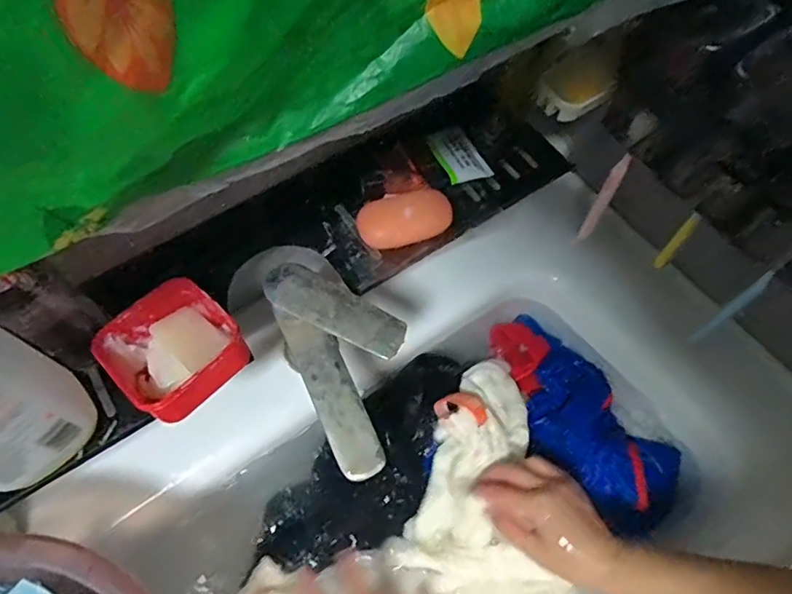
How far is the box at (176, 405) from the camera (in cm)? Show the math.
Opposite edges: (121, 391), (222, 307)
Real span ≈ 10.0 cm
Span in the image = √((222 - 121)² + (391 - 307)²) = 131 px
Focal length ≈ 530 px
Depth = focal length × real span / span in the image = 530 × 10.0 / 131 = 40.5 cm
